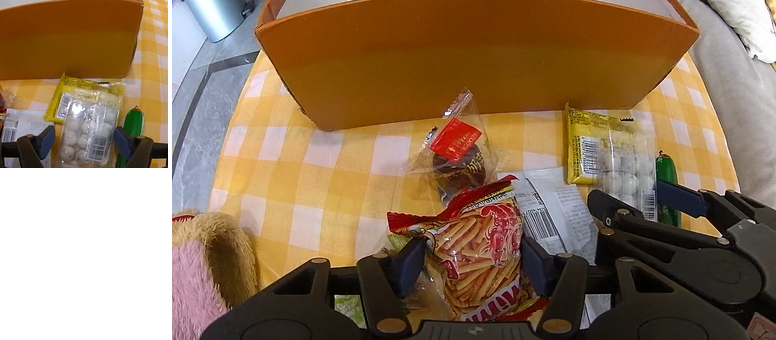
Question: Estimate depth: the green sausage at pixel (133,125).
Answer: approximately 6 inches

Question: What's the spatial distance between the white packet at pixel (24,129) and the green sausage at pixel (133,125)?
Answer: approximately 5 inches

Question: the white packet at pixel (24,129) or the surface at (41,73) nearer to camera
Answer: the white packet at pixel (24,129)

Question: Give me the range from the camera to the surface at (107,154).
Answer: approximately 5 inches

